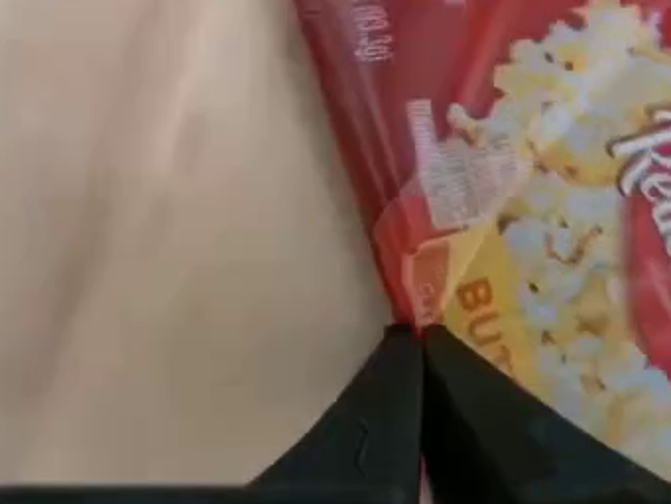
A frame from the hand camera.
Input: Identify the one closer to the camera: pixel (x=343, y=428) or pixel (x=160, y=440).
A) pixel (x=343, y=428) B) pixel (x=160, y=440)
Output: A)
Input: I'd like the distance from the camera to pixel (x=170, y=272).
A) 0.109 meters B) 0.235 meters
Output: A)
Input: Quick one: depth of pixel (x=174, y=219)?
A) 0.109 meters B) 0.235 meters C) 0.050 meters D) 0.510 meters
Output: A)
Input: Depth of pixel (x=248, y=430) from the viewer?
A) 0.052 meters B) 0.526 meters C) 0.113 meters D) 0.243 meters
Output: C)
